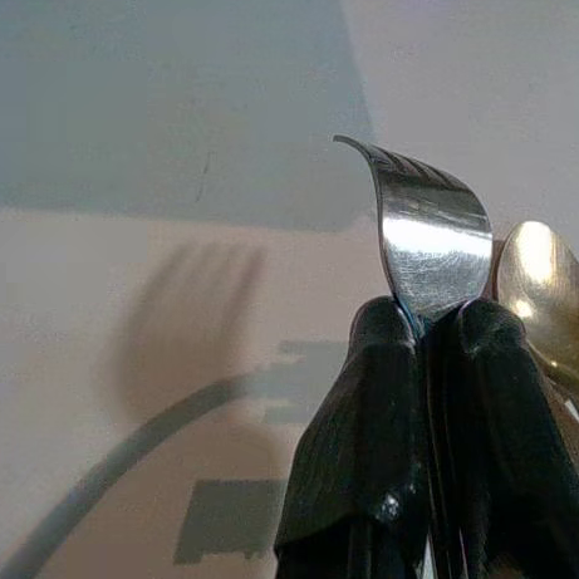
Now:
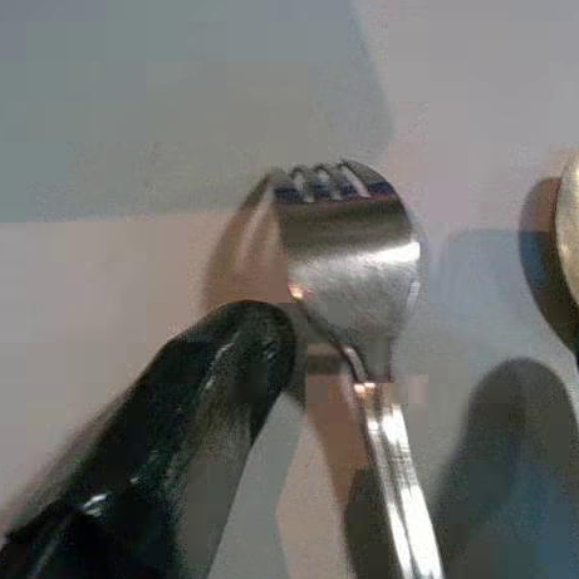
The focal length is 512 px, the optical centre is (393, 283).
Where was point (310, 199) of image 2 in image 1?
moved
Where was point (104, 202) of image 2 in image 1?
[166, 205]
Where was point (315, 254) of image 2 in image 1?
moved
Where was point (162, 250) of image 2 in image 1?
[208, 247]
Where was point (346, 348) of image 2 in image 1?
moved
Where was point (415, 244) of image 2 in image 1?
moved
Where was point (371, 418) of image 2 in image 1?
moved
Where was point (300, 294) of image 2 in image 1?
moved
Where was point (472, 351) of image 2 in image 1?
hidden
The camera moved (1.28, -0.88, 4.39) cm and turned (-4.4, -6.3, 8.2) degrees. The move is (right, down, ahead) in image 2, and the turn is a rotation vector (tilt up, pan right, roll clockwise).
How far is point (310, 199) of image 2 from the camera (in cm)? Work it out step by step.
Match in image 1: it moved, so can't triangulate
Estimated depth ≈ 11.0 cm
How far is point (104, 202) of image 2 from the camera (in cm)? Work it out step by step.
Match in image 1: (166, 205)
Lens distortion: small
Without the rotation = (166, 205) rotated by (4.4, 6.3, -8.2) degrees = (217, 197)
Parallax in x = 217 − 104 = 113 px
Pixels from centre = 217 − 393 = -176 px
Depth = (focal length × move right − pixels from centre × move ahead) ÷ parallax = (512 × 1.28 − (-176) × 4.39) ÷ 113 = (655.36 − (-772.64)) ÷ 113 = 1428 ÷ 113 = 12.6 cm
